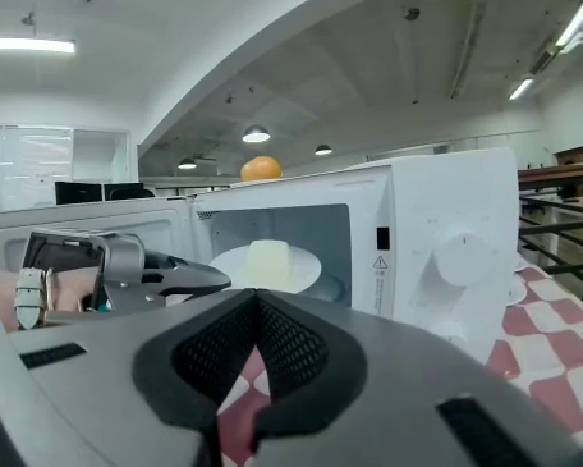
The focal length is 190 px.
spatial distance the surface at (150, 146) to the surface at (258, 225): 338.7 centimetres
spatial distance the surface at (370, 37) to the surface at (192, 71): 253.1 centimetres
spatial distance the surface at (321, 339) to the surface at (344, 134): 557.1 centimetres
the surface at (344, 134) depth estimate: 475.0 centimetres
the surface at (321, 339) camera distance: 7.3 centimetres
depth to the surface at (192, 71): 132.6 centimetres
